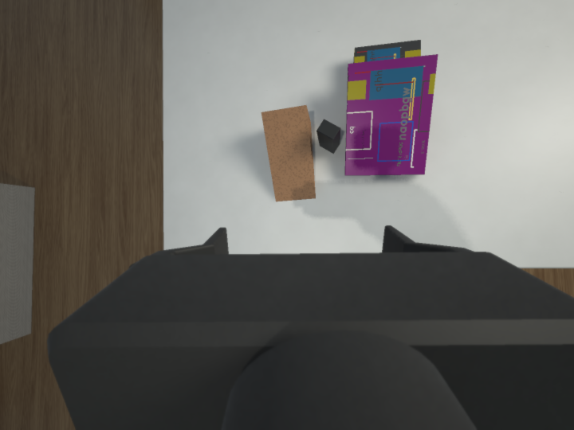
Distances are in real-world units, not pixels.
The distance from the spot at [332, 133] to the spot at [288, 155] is 2.7 inches.
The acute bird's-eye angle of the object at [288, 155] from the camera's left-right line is 87 deg.
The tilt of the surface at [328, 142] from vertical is 0 deg.
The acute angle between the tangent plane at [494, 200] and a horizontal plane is 0 deg.
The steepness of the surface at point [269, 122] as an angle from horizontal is 25 deg.
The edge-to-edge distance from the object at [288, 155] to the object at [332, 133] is 0.4 inches.
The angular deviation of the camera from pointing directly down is 12 deg.
